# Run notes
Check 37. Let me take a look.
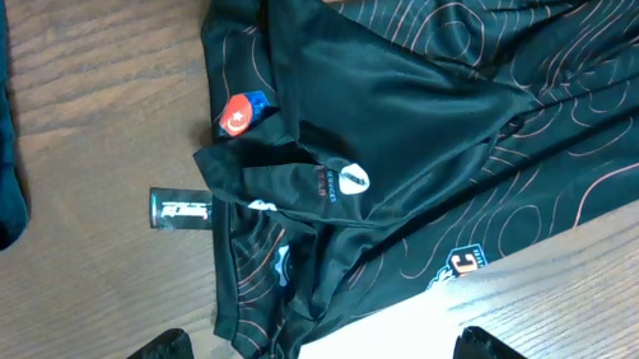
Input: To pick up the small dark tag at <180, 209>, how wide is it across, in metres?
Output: 0.030 meters
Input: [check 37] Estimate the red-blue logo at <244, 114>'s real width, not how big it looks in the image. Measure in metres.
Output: 0.026 meters
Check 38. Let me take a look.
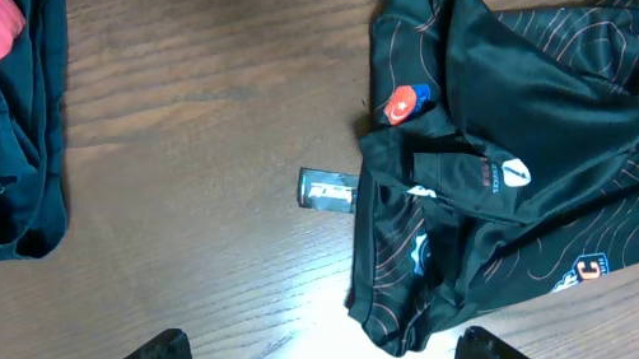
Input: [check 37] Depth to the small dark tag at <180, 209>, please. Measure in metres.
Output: 0.313 meters
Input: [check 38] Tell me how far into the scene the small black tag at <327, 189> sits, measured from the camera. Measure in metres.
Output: 0.325 meters
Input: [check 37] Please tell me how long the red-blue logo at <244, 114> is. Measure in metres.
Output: 0.039 meters
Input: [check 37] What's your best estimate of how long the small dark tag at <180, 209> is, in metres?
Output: 0.046 meters
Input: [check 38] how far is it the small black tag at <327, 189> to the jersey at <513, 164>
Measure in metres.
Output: 0.139 meters
